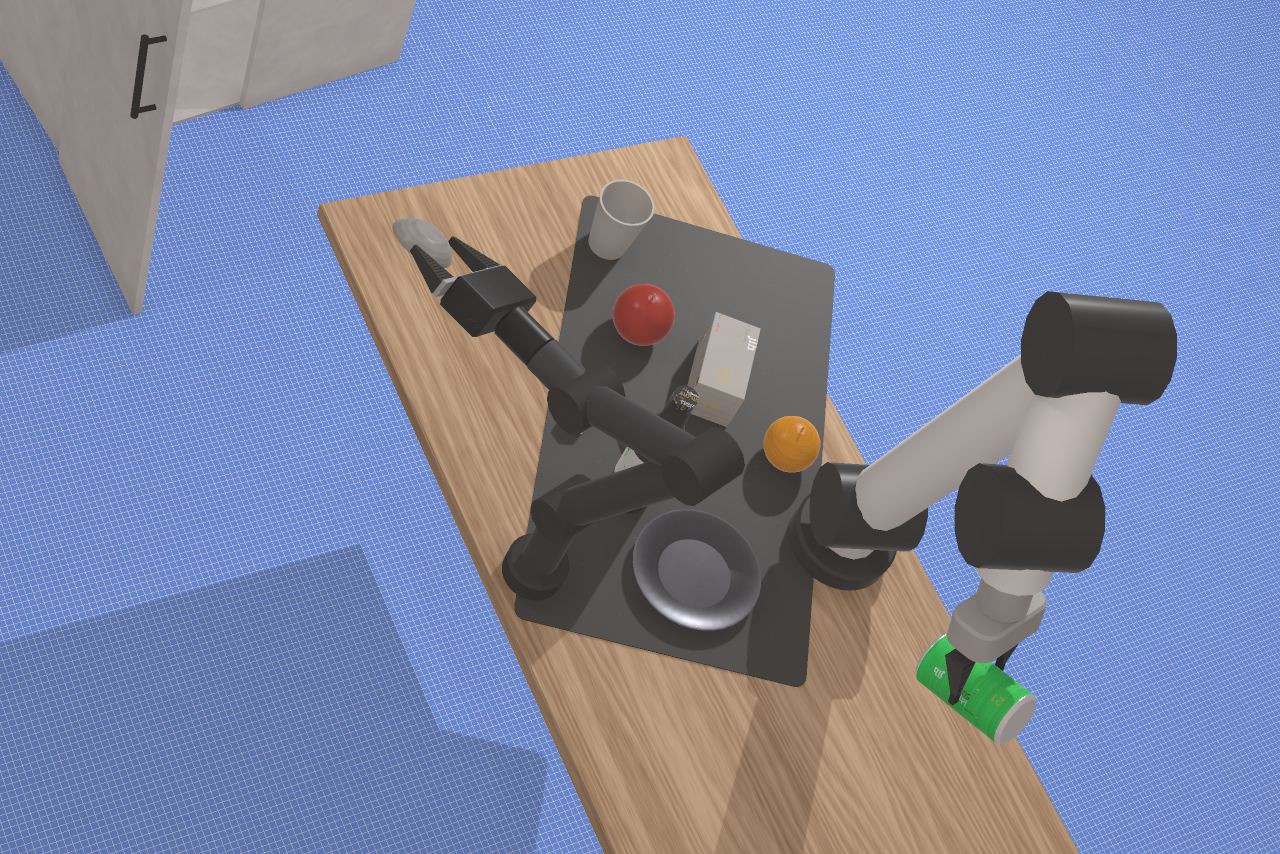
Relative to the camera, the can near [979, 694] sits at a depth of 209 centimetres.
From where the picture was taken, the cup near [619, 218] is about 264 centimetres away.
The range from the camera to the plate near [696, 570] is 242 centimetres.
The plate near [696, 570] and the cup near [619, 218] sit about 52 centimetres from each other.
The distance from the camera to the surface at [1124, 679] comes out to 333 centimetres.
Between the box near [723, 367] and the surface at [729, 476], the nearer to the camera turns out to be the surface at [729, 476].
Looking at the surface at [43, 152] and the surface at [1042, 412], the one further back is the surface at [43, 152].
